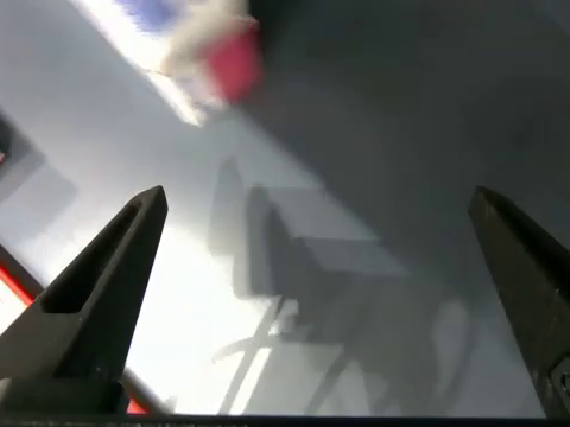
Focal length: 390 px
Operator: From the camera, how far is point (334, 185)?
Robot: About 21.7 centimeters.
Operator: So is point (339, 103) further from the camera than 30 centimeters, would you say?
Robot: No.
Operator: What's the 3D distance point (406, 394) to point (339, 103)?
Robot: About 16.3 centimeters.
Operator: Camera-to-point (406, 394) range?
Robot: About 20.5 centimeters.
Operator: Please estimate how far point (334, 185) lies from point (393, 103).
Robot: About 5.8 centimeters.
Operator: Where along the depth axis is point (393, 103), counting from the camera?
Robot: About 22.1 centimeters.
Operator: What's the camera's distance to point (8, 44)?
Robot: About 22.7 centimeters.
